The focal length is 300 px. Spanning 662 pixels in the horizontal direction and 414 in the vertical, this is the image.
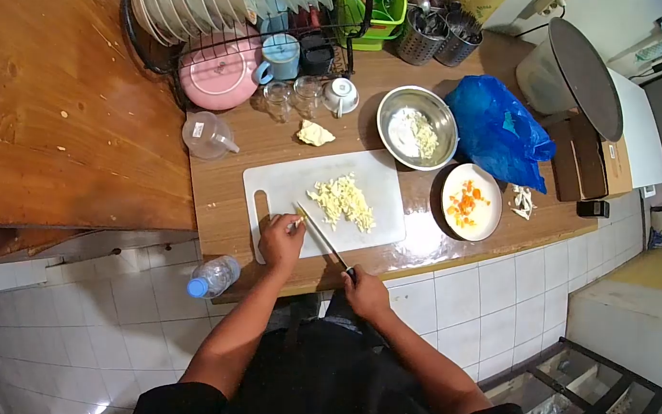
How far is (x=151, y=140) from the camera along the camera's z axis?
480mm

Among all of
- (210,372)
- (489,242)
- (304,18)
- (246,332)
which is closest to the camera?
(210,372)

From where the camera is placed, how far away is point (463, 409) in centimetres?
32.5

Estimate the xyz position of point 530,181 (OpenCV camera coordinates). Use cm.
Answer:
(49.4, -7.6, 60.4)

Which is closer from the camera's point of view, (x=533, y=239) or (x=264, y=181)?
(x=264, y=181)

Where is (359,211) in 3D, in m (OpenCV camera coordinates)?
(0.067, 0.010, 0.687)

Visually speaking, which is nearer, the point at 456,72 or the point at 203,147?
the point at 203,147

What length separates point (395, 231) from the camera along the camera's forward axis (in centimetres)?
70.7

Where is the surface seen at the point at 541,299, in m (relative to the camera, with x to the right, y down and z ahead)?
(1.415, 0.538, 1.506)

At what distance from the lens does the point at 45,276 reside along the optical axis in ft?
3.422

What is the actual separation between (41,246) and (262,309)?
1.387 feet

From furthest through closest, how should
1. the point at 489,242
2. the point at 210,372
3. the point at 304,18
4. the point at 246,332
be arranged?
the point at 489,242 → the point at 304,18 → the point at 246,332 → the point at 210,372

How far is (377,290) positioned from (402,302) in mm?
924

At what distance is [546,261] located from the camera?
151.7 centimetres

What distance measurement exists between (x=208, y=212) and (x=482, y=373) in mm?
1755

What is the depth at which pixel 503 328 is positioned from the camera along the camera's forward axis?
1482mm

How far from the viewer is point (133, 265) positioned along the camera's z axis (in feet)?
4.032

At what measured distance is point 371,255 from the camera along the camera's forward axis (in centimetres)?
70.2

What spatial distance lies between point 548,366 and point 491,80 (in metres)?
1.879

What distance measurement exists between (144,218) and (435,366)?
0.546 meters

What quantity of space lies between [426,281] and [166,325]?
139.0cm

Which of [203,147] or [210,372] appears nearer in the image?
[210,372]

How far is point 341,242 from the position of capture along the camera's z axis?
2.234 ft
